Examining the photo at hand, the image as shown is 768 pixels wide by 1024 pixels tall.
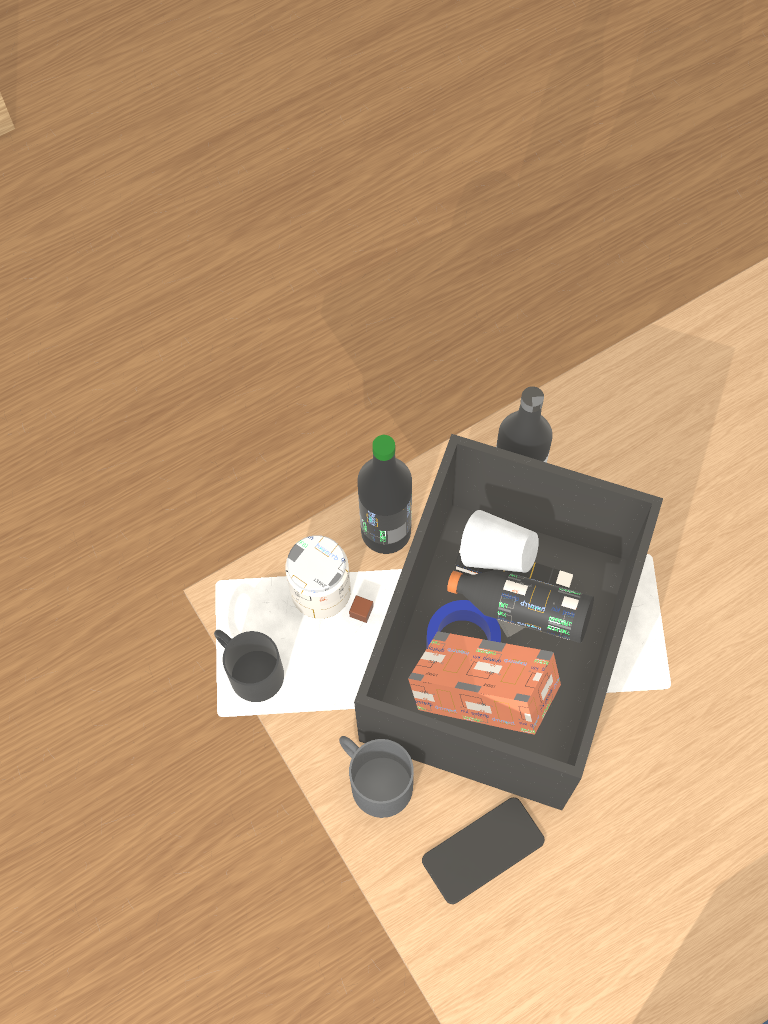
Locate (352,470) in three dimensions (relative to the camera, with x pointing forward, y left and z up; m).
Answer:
(2.890, 0.067, 0.088)

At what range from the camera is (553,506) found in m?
1.95

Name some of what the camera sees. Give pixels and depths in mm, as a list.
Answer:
- block (361, 609): 1982 mm
- mug (379, 776): 1912 mm

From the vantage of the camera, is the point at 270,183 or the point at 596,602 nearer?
the point at 596,602

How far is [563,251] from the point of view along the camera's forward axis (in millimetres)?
3094

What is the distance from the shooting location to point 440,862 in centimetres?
186.1

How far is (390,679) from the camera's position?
6.450 ft

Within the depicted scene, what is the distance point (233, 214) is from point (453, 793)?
5.583ft

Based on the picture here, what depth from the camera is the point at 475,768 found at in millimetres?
1840

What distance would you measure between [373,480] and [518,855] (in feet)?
1.80

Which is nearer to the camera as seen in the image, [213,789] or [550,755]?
[550,755]

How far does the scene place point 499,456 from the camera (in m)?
1.86

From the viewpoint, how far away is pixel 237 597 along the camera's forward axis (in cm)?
202.0

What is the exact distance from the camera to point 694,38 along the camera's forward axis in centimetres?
332.4

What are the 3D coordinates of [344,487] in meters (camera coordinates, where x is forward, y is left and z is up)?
(2.875, 0.083, 0.052)

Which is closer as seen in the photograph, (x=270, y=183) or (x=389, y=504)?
(x=389, y=504)

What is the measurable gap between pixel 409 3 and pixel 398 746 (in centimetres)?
221.2

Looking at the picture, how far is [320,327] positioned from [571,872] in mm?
1525
